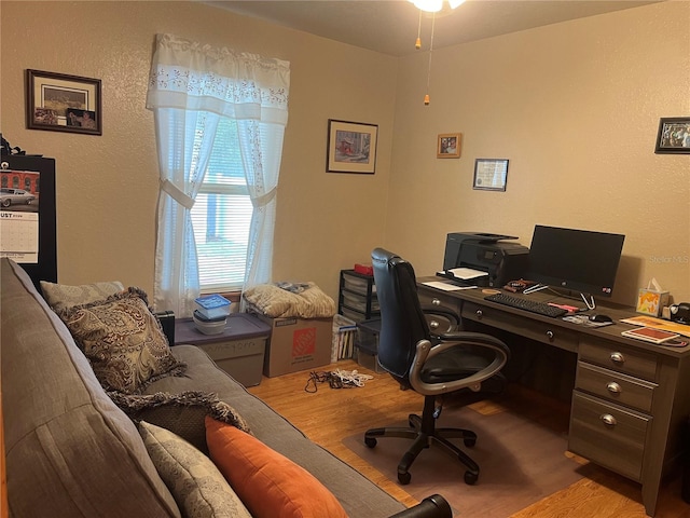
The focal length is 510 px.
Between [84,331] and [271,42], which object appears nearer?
[84,331]

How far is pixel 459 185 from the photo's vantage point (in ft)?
12.6

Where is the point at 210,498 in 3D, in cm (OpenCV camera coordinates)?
(-26, 46, 98)

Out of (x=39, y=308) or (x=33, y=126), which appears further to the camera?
(x=33, y=126)

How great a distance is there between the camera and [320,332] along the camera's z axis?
3.73 m

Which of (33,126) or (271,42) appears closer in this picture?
(33,126)

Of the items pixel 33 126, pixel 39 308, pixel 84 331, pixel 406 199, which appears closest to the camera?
pixel 39 308

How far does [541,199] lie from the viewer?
132 inches

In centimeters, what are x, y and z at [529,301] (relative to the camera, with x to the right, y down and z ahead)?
(102, 24, 283)

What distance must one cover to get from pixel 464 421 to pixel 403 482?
811mm

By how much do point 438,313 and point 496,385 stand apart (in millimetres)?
636

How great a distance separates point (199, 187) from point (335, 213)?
1.18 meters

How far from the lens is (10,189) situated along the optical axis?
2219 mm

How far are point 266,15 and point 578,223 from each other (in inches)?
96.0

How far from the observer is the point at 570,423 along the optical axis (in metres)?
2.55

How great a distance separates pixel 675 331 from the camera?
2.42 m

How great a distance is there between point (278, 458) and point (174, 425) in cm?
31

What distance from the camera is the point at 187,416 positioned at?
1257 millimetres

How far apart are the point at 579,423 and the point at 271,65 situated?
2.94 metres

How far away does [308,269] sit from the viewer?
4113 millimetres

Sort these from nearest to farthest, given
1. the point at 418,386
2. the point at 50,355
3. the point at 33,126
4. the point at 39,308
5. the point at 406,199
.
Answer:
the point at 50,355
the point at 39,308
the point at 418,386
the point at 33,126
the point at 406,199

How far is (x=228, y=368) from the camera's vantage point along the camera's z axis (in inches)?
130

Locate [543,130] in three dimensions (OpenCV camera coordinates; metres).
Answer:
(1.29, -0.83, 3.30)
